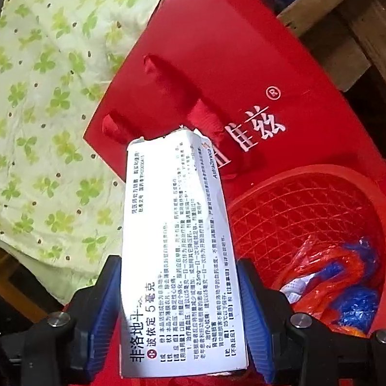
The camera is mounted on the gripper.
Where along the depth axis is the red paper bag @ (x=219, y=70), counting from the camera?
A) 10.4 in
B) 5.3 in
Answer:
A
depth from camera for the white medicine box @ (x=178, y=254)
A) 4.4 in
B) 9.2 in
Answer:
A
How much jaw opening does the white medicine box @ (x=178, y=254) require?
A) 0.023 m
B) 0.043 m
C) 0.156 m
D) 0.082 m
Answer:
B
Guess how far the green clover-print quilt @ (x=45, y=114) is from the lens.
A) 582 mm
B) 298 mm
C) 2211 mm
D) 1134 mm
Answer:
D
